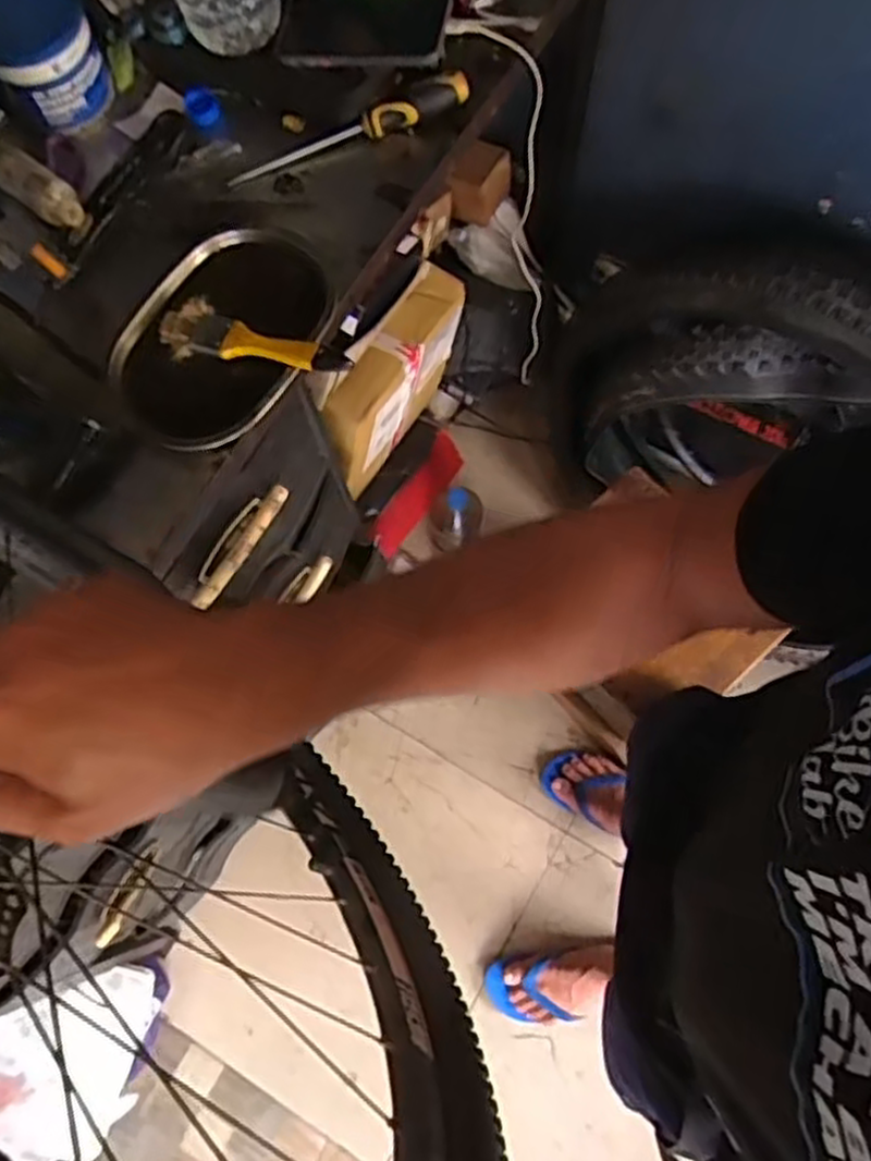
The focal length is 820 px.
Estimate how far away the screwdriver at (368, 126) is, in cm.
75.7
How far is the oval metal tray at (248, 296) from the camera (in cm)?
70.3
